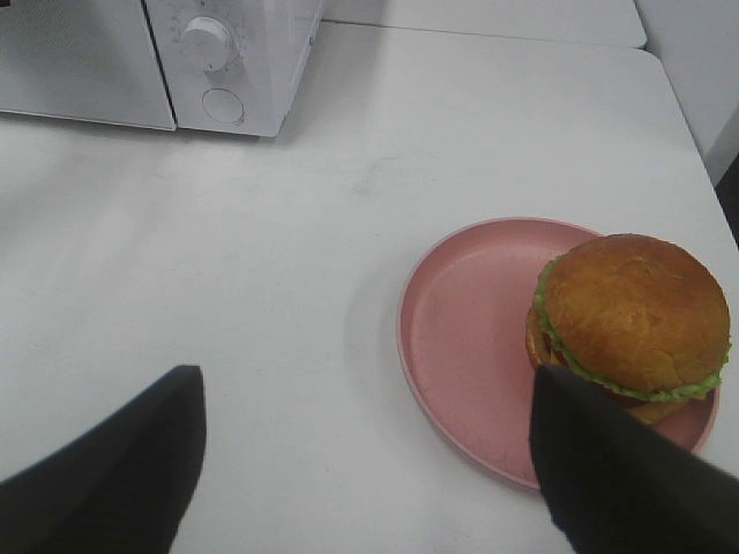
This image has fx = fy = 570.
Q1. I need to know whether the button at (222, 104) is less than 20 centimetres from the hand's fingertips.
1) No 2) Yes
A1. 1) No

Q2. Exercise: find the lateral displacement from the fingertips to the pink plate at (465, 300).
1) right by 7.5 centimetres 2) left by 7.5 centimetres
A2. 1) right by 7.5 centimetres

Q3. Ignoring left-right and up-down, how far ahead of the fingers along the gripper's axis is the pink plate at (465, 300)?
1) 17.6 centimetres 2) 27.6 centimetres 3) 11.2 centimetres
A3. 2) 27.6 centimetres

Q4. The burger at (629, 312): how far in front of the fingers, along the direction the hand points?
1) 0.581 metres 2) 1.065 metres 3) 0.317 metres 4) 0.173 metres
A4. 4) 0.173 metres

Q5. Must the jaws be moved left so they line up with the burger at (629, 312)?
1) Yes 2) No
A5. 2) No

